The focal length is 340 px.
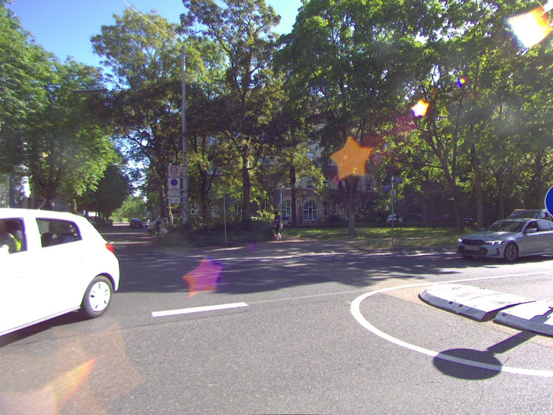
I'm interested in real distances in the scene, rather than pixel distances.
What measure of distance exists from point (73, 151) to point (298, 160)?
68.6 feet

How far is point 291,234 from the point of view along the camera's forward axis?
22.0 meters

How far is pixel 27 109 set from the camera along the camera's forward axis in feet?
46.5

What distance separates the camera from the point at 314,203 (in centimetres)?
5223

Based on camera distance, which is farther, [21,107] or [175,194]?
[175,194]

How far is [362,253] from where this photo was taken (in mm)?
12828

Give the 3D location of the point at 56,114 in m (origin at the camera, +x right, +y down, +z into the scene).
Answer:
(-8.72, -3.54, 14.06)

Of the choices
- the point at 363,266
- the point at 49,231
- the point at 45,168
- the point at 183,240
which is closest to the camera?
the point at 49,231

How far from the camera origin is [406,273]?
815 centimetres

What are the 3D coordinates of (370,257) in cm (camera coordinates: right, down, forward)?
(328, 166, 1169)

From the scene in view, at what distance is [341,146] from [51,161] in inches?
957

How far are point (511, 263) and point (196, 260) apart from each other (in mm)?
9738

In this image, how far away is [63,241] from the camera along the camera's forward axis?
4490 mm

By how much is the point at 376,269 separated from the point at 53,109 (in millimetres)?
13493

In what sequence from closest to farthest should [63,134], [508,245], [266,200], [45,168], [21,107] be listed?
[508,245], [21,107], [63,134], [45,168], [266,200]

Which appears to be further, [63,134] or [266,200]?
[266,200]

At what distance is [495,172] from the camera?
27815mm

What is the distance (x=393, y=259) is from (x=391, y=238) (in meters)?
7.46

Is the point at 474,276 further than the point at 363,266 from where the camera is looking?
No

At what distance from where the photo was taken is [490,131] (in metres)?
15.6

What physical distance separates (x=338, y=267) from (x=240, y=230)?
11.2m

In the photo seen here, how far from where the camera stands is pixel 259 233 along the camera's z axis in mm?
19168

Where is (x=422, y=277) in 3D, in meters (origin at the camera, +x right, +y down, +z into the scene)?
(3.27, 1.50, 7.47)
